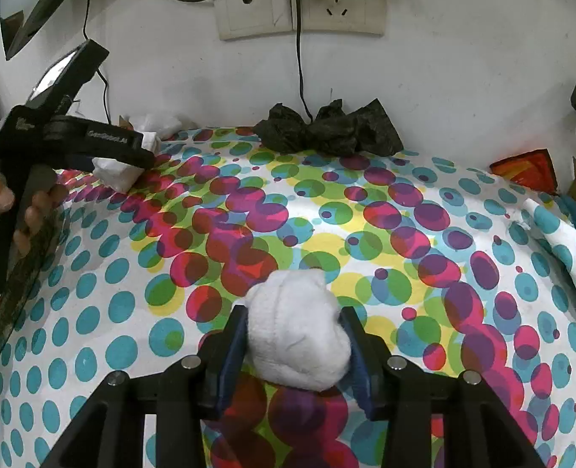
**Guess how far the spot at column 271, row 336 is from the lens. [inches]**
3.6

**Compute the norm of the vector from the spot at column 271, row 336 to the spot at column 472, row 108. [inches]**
10.3

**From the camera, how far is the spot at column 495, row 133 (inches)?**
7.3

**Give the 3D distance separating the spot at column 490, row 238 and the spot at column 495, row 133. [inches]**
4.8

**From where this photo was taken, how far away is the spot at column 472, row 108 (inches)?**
7.2

